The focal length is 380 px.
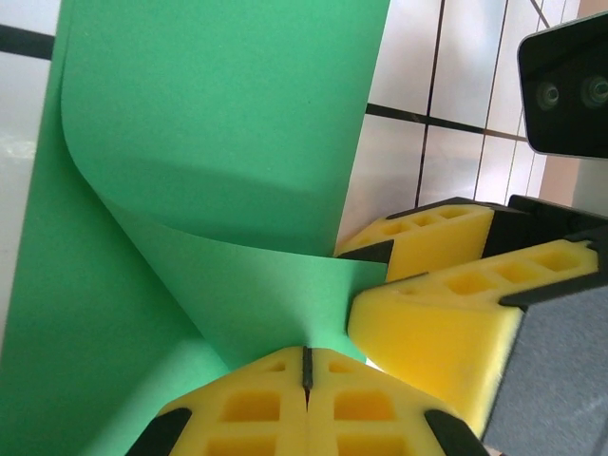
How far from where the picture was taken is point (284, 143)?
110 millimetres

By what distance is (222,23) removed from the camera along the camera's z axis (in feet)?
0.285

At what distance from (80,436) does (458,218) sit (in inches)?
5.08

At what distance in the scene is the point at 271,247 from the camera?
11.4 cm

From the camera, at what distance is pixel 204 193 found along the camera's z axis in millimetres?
93

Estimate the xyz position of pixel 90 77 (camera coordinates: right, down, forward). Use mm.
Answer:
(-39, -28, 68)

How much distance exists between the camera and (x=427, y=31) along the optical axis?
165 millimetres

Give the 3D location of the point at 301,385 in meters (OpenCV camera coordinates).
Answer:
(0.000, 0.030, 0.072)

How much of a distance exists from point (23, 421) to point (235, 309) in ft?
0.147

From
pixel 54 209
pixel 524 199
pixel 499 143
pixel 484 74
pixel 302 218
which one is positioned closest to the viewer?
pixel 54 209

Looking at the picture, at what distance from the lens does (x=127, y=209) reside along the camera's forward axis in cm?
7.5

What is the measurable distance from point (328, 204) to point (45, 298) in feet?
0.288

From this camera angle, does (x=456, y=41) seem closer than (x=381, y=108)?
No

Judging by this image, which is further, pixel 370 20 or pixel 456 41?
pixel 456 41

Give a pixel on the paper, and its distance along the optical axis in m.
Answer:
(218, 142), 0.093 m

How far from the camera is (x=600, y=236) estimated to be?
4.12 inches

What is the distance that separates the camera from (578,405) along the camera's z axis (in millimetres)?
90

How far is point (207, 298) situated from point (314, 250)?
0.055 m
